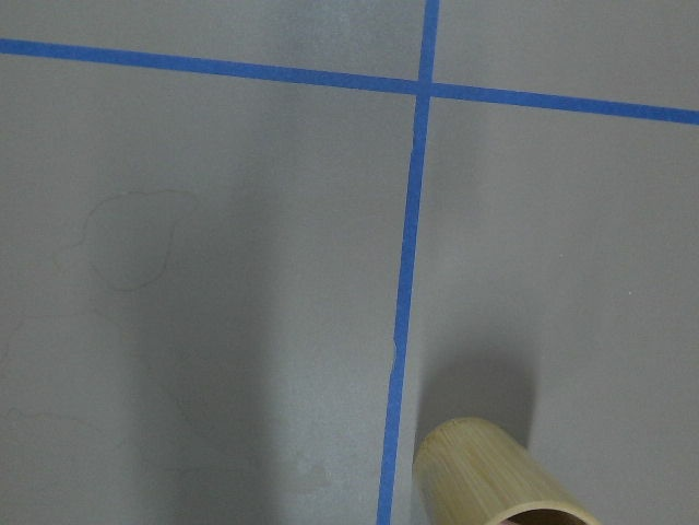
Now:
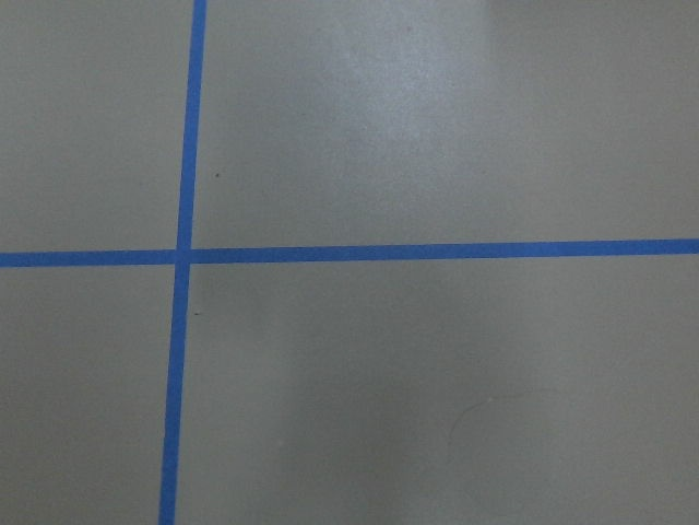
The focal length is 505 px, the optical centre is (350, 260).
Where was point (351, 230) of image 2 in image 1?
[17, 24]
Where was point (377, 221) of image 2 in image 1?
[43, 19]
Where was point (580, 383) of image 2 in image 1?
[209, 189]
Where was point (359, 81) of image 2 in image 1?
out of view
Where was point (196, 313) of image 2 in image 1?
out of view
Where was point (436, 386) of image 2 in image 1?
[80, 179]
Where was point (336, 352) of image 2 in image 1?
out of view
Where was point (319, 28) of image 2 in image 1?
out of view
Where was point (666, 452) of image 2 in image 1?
[272, 254]
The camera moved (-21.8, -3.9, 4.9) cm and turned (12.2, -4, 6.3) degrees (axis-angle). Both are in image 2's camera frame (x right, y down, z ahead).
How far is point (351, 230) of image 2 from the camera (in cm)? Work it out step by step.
In image 1: (17, 24)
Lens distortion: small
Without the rotation = (17, 24) rotated by (-12.2, 4, -6.3) degrees = (69, 183)
Parallax in x = 69 - 351 = -282 px
Pixels from centre = 69 - 350 = -281 px
Depth = (focal length × move right - pixels from centre × move ahead) / parallax = (505 × (-21.8) - (-281) × 4.9) / (-282) = (-11009 - (-1376.9)) / (-282) = -9632.1 / (-282) = 34.2 cm
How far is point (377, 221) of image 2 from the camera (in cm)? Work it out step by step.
In image 1: (43, 19)
Lens distortion: small
Without the rotation = (43, 19) rotated by (-12.2, 4, -6.3) degrees = (91, 176)
Parallax in x = 91 - 377 = -286 px
Pixels from centre = 91 - 350 = -259 px
Depth = (focal length × move right - pixels from centre × move ahead) / parallax = (505 × (-21.8) - (-259) × 4.9) / (-286) = (-11009 - (-1269.1)) / (-286) = -9739.9 / (-286) = 34.1 cm
